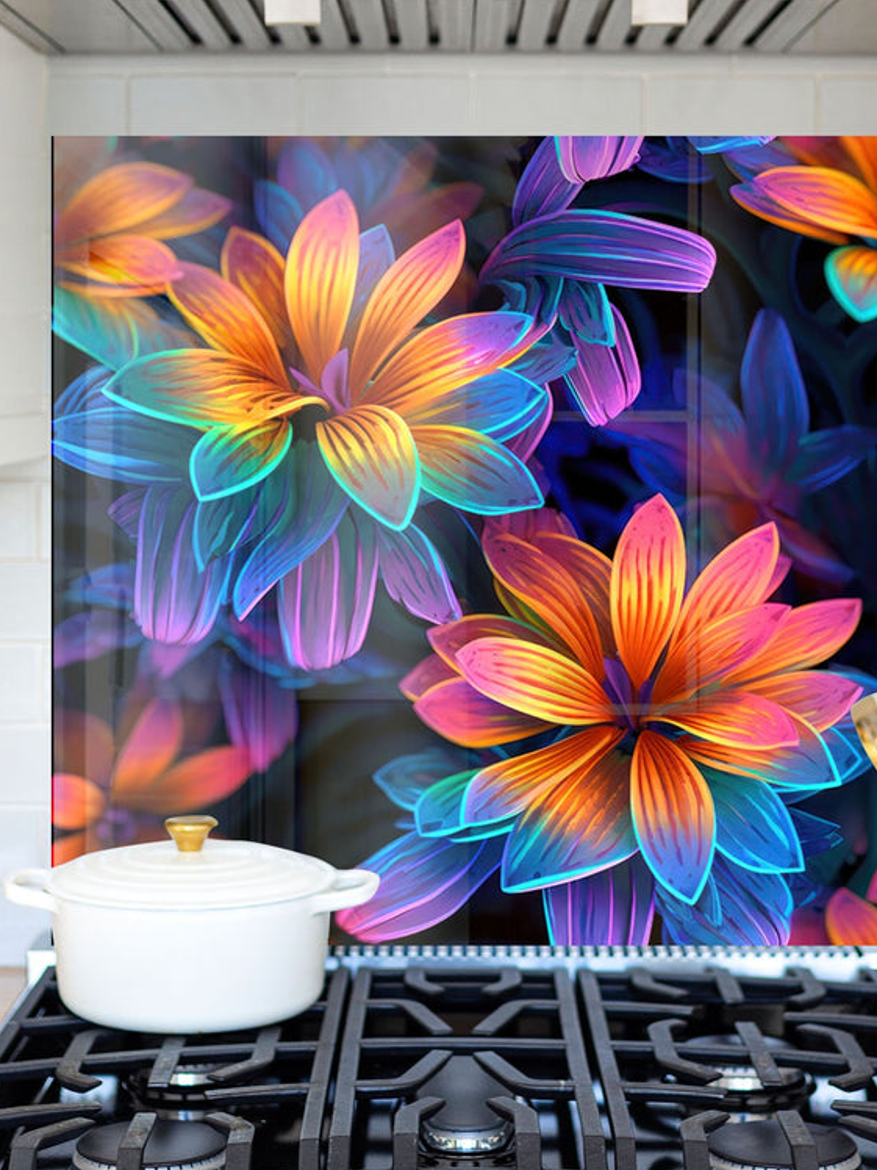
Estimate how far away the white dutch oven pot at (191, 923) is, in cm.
179.5
